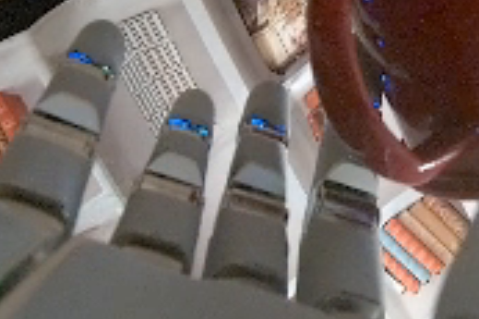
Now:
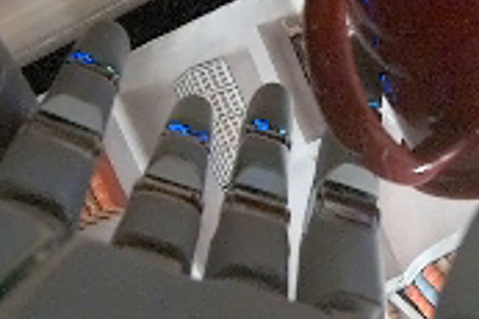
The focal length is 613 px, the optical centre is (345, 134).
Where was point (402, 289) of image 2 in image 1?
hidden
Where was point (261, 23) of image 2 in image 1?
out of view
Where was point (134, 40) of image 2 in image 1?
out of view
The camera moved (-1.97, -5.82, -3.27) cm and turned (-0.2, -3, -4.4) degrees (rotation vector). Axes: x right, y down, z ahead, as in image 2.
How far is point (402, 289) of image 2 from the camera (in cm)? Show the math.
Same point in image 1: hidden, so can't triangulate
Depth ≈ 81.2 cm
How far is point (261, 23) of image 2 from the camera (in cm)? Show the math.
Same point in image 1: out of view, so can't triangulate
Depth ≈ 69.4 cm
